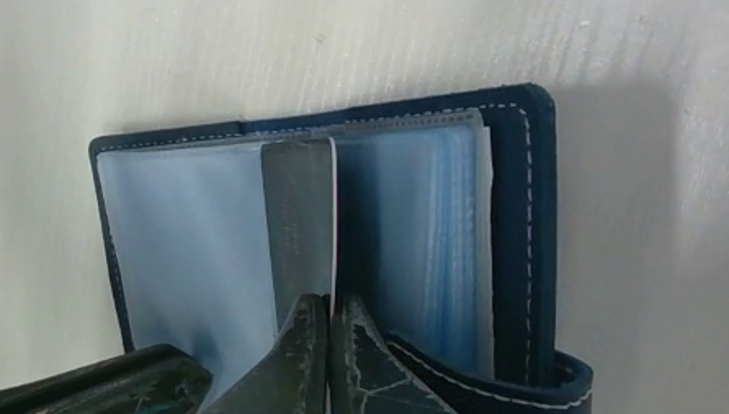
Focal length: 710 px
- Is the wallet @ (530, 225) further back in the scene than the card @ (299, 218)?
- No
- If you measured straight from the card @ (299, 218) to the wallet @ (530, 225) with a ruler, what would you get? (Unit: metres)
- Around 0.049 m.
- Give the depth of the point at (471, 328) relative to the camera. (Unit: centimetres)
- The camera is 12.9 cm from the point at (471, 328).
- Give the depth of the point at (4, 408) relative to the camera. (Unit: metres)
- It's about 0.171 m away.
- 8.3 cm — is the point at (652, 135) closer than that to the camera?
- No
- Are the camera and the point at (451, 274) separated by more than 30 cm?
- No
